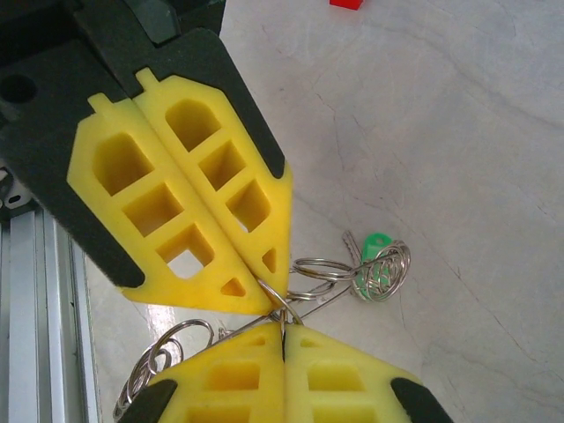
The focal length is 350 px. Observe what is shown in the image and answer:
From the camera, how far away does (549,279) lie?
22.4 centimetres

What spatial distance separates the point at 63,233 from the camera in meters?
0.285

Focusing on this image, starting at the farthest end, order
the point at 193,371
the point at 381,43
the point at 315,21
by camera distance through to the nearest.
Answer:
the point at 315,21 → the point at 381,43 → the point at 193,371

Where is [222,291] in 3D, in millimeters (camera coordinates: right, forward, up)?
(-13, 83, -19)

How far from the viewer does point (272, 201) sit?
88 mm

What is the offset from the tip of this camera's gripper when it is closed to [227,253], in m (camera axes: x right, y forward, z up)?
(-0.013, -0.011, 0.025)

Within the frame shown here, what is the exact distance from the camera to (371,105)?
11.81 inches

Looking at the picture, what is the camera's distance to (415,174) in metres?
0.267

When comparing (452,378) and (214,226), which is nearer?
(214,226)

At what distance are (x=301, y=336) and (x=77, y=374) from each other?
228 mm

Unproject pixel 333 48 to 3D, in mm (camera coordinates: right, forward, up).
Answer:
(54, 334, 159)

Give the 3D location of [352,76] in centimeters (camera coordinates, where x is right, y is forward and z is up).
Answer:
(6.9, 31.6, 12.5)

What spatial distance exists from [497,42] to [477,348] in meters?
0.270

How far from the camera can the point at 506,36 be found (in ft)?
1.030

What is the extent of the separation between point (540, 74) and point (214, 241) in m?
0.342

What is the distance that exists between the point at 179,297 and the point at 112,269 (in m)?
0.016

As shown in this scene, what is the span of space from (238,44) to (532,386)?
1.202ft

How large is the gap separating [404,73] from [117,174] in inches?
11.85

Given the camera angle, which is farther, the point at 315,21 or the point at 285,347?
the point at 315,21

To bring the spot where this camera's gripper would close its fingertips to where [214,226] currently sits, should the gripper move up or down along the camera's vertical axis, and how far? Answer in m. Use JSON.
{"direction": "up", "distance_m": 0.032}

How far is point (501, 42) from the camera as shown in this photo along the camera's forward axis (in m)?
0.312

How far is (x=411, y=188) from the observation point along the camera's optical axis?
26.2cm

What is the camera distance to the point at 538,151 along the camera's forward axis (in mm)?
263

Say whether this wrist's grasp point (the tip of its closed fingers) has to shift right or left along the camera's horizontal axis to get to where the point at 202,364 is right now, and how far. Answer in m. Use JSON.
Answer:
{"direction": "left", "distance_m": 0.017}

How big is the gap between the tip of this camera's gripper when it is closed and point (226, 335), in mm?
152

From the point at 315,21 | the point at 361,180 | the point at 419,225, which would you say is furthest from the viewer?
the point at 315,21
